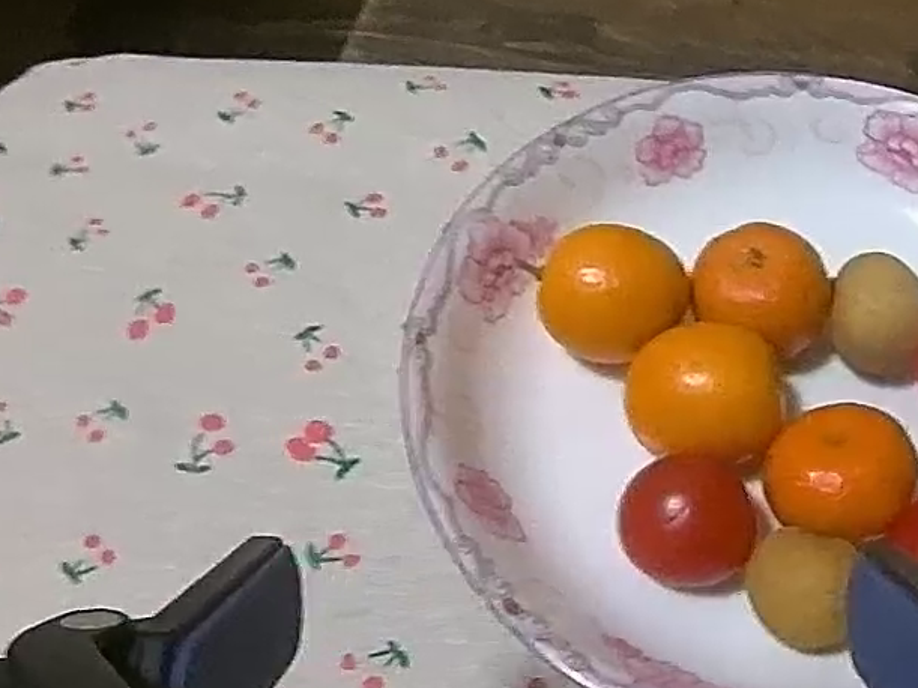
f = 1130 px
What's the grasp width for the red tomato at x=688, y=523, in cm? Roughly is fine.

3 centimetres

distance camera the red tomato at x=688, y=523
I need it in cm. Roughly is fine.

23 centimetres

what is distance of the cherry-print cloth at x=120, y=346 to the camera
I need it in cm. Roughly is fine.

29 centimetres

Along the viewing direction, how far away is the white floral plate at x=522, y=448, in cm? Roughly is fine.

25 centimetres

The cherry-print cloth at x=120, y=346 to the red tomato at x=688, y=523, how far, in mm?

162 millimetres

